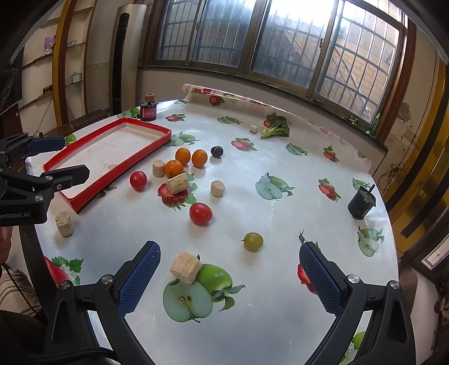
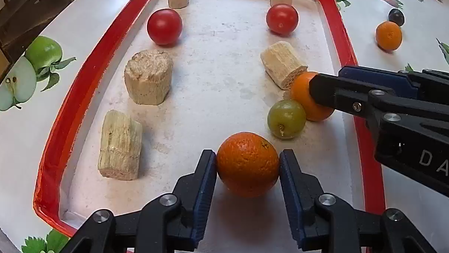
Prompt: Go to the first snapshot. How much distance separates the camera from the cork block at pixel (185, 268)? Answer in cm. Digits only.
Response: 17.6

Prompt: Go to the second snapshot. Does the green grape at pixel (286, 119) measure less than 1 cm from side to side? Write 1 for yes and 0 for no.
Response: 0

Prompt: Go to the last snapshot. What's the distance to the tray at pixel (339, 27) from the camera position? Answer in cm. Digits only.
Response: 20.8

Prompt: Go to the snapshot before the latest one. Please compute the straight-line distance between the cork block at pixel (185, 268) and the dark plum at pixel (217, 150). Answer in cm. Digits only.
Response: 27.2

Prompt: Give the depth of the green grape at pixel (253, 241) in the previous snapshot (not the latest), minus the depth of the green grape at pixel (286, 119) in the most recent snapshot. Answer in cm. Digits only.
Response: 8.7

